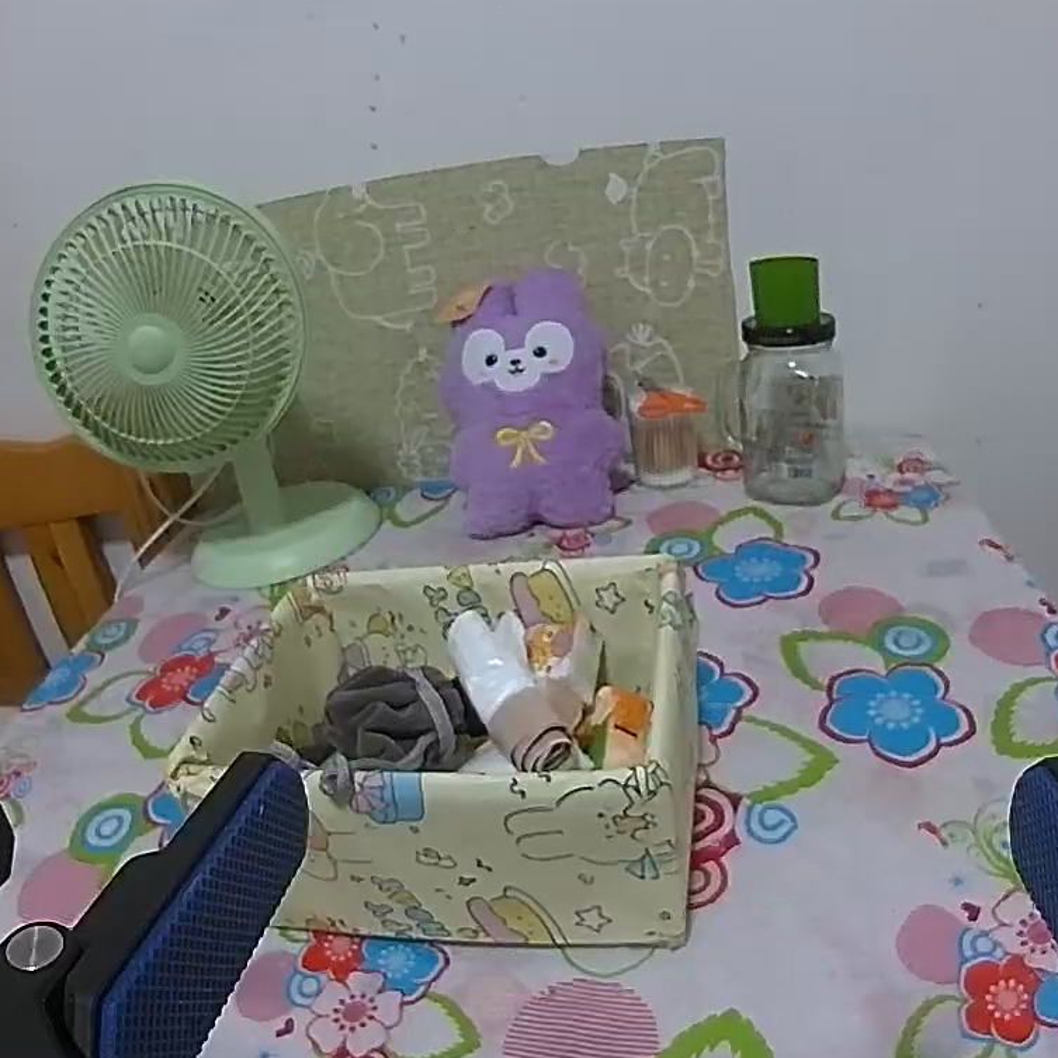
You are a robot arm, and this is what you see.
1. Express, in the camera's frame, the shift needed to bring the green desk fan at (167, 312) to the location of the purple plush toy at (534, 439): left/right, up/down, forward/back. Answer in centimetres. Positive means right and down and forward.
(+23.7, +7.9, +14.2)
2. is a 6 cm opening between the fingers too small for the purple plush toy? Answer yes or no.
yes
3. Hey, the place where the green desk fan at (167, 312) is: how would the pale yellow cartoon-print fabric box at (448, 857) have to move to get there, in the camera's left/right, up/down and forward/back? Answer in centimetres. Use signs: + is right and down and forward.
(-25.6, -25.9, +22.1)
